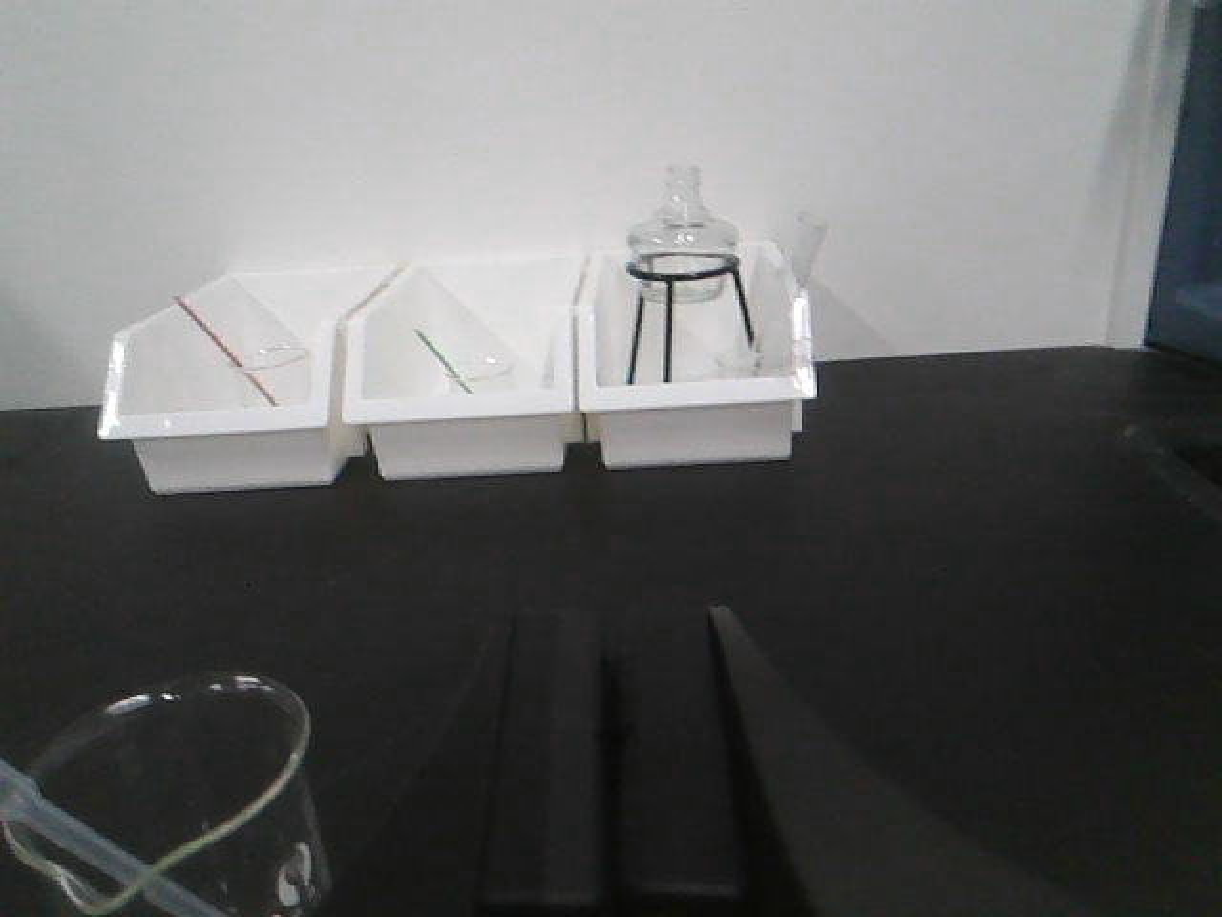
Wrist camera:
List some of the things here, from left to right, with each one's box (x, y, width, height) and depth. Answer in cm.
- clear glass beaker: [6, 672, 324, 245], 29.5 cm
- white plastic bin: [99, 267, 296, 226], 72.6 cm
- white plastic bin: [344, 256, 240, 224], 80.4 cm
- white plastic bin: [577, 243, 238, 225], 60.3 cm
- clear graduated cylinder: [628, 166, 111, 136], 64.4 cm

